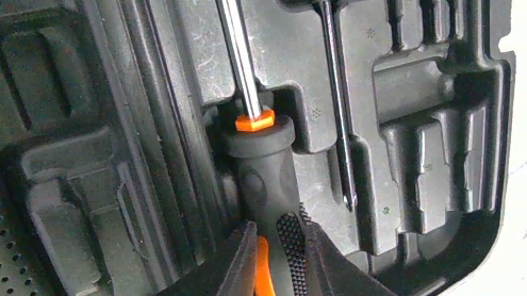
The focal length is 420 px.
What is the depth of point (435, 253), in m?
0.217
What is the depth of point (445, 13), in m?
0.165
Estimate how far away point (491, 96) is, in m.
0.185
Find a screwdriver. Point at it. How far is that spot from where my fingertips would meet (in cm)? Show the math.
Where the fingertips would meet: pixel (278, 232), depth ≈ 14.9 cm
Screwdriver: pixel (259, 147), depth ≈ 13.4 cm
Ahead = object depth - fingertip depth = 13.4 - 14.9 = -1.5 cm
Right of the fingertips ≈ -0.6 cm
Down from the fingertips ≈ -2.9 cm
Distance = √(ahead² + right² + down²) = √((-1.5)² + (-0.6)² + (-2.9)²) = 3.3 cm
